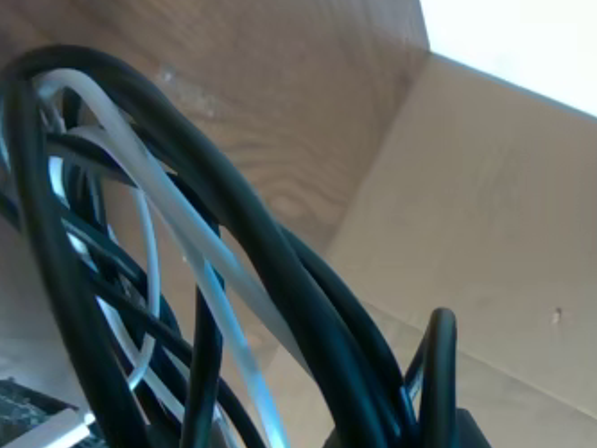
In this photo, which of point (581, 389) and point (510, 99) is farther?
point (510, 99)

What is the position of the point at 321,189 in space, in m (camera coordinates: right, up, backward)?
(0.035, 0.048, -0.814)

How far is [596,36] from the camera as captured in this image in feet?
2.220

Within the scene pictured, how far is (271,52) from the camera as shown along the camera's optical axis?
554 millimetres

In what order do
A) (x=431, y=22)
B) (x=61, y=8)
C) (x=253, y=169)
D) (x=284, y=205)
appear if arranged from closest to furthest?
(x=61, y=8)
(x=253, y=169)
(x=284, y=205)
(x=431, y=22)

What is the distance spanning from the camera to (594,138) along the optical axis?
2.777ft

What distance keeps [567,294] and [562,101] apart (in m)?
0.310

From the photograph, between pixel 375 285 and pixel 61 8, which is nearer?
pixel 61 8

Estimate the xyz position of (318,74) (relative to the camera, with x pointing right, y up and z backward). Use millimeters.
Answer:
(24, 165, -652)

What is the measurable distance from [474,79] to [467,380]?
0.484 meters

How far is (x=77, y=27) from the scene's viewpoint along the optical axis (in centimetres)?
36.5

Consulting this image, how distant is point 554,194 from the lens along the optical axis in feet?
2.797

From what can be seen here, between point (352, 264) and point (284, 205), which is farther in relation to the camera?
point (352, 264)

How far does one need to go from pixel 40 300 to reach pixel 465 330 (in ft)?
2.037

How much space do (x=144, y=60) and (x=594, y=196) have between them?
0.694m

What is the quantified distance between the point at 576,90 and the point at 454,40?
7.94 inches

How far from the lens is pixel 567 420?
2.629ft

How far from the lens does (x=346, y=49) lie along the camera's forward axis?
68.7cm

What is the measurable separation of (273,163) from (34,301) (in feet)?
0.959

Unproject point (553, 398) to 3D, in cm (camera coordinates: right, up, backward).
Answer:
(37.8, -26.2, -81.3)

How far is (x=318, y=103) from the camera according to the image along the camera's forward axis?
2.244 ft

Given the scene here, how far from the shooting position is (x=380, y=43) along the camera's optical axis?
2.528 feet

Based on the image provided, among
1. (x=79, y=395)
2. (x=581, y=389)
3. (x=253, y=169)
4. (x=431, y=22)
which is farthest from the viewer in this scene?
(x=431, y=22)
